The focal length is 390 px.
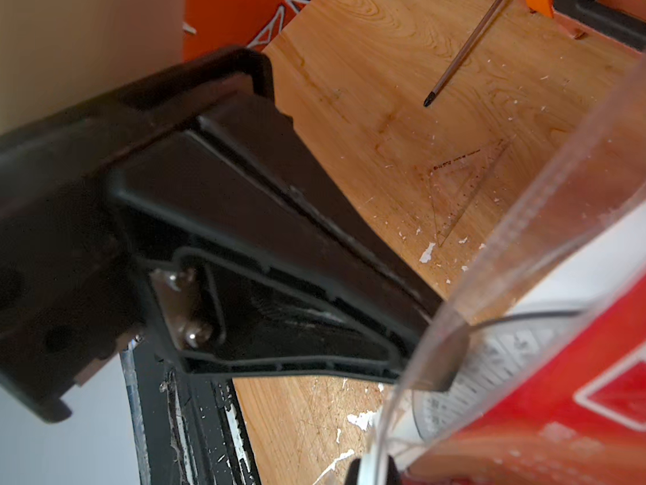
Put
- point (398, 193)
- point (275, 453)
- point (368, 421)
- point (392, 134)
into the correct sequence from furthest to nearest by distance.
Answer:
point (392, 134), point (398, 193), point (275, 453), point (368, 421)

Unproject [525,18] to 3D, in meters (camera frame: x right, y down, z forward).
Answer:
(0.210, -0.215, 0.383)

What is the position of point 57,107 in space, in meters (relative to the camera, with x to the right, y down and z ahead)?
(-0.056, -0.027, 0.093)

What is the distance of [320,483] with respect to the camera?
308 mm

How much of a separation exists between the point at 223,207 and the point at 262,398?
1.058ft

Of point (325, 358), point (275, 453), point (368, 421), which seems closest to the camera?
point (325, 358)

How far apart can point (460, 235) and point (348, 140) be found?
19.0cm

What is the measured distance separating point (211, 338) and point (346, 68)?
0.473 m

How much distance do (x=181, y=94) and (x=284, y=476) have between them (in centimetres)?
31.5

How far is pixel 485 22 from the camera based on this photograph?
1.347ft

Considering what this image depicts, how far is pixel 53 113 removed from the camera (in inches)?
3.67

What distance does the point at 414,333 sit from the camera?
8.8cm

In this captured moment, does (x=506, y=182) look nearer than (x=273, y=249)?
No

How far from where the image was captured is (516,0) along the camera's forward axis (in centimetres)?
40.0

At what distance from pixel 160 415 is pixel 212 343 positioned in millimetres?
391

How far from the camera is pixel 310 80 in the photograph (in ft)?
1.814

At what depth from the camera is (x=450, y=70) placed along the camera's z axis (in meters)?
0.407

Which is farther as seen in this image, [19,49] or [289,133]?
[289,133]

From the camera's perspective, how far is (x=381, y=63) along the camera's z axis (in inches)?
19.01

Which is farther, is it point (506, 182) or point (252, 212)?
point (506, 182)

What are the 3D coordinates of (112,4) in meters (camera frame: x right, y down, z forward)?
(-0.043, -0.046, 0.089)

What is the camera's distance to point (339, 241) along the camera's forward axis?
9.7 cm

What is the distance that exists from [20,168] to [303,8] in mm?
662
